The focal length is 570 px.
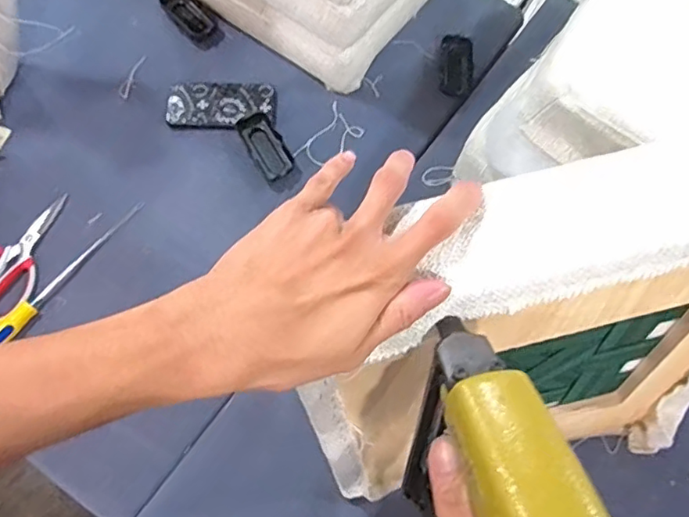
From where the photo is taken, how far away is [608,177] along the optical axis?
0.344 metres

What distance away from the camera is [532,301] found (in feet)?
1.091

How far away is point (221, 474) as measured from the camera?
0.687m

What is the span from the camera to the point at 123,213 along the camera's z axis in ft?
2.632

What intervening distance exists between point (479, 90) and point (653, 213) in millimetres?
627

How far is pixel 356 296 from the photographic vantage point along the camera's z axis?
0.938ft

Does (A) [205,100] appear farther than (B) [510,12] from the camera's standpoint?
No

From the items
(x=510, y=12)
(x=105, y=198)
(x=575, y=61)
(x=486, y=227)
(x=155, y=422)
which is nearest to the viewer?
(x=486, y=227)

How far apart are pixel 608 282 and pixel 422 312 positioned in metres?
0.121

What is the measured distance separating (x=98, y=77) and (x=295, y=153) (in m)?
0.348

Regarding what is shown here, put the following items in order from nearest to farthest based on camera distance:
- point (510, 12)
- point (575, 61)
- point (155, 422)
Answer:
1. point (575, 61)
2. point (155, 422)
3. point (510, 12)

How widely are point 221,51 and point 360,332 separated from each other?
0.768m

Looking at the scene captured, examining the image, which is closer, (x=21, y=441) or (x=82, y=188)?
(x=21, y=441)

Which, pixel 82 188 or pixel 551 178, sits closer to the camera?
pixel 551 178

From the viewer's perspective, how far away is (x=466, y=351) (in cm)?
30.9

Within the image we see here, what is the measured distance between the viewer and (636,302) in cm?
37.9

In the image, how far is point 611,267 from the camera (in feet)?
1.066

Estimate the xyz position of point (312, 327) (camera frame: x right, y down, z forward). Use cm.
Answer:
(-1.5, 3.3, 27.4)

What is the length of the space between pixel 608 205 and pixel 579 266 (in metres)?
0.047

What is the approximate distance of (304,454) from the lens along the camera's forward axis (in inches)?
27.47

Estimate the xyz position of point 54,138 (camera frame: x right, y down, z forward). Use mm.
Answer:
(-439, -183, 855)

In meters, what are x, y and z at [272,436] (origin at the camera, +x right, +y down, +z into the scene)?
(-0.089, 0.219, 0.704)

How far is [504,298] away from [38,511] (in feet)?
4.677
